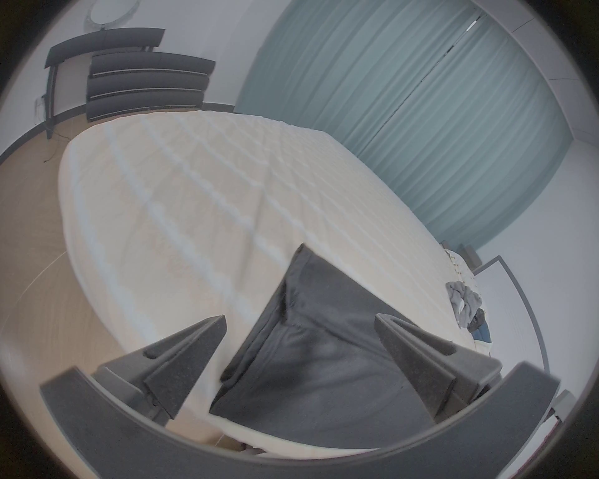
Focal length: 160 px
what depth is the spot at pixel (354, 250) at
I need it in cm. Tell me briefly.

That's 30.8 centimeters.

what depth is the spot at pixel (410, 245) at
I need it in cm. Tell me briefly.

That's 55.7 centimeters.

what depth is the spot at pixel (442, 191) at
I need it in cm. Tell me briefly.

That's 118.2 centimeters.

